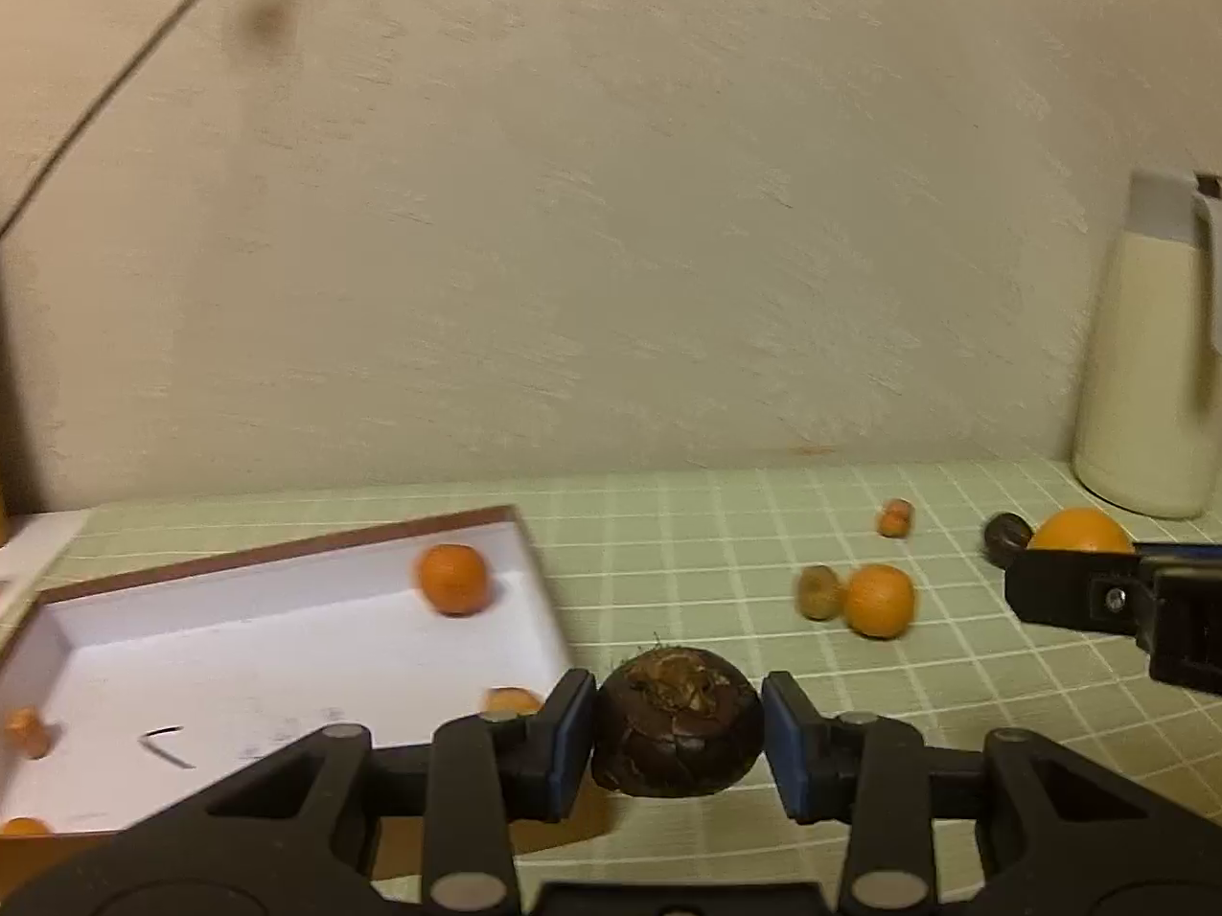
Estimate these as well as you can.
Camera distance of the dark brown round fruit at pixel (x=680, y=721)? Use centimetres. 13 centimetres
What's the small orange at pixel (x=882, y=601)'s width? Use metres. 0.04 metres
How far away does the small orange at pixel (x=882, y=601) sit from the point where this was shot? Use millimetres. 353 millimetres
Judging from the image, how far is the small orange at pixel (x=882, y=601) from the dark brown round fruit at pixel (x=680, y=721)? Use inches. 9 inches
